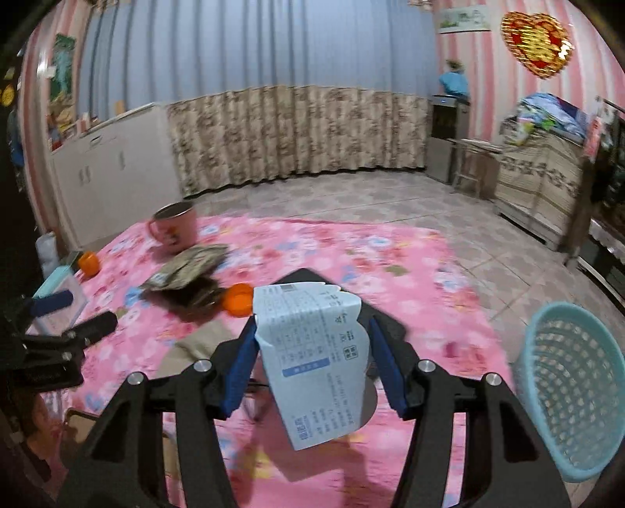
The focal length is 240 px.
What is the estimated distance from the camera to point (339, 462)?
0.402 ft

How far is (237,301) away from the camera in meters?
0.264

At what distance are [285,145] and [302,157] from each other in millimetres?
228

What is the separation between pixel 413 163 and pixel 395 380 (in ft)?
10.018

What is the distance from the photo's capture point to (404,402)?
6.2 centimetres

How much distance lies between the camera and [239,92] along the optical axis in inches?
67.49

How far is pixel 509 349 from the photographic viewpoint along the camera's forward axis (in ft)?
2.112

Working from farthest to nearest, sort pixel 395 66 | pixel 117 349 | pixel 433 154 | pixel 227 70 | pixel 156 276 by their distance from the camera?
pixel 433 154 > pixel 395 66 > pixel 227 70 > pixel 156 276 > pixel 117 349

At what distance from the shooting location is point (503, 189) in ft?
5.033

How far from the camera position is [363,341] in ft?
0.379

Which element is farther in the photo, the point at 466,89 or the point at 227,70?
the point at 466,89

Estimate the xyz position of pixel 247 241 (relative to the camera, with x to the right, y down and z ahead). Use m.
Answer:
(-0.109, -0.024, 0.384)

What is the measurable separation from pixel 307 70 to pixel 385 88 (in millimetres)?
888

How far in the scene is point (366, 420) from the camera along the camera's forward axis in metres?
0.106

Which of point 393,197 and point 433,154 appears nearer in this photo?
point 393,197

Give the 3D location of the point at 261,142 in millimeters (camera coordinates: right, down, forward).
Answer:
(-496, -1076, 2058)

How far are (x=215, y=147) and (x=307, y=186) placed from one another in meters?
0.951

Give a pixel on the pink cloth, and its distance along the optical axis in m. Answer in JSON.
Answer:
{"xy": [410, 273], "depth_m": 0.303}
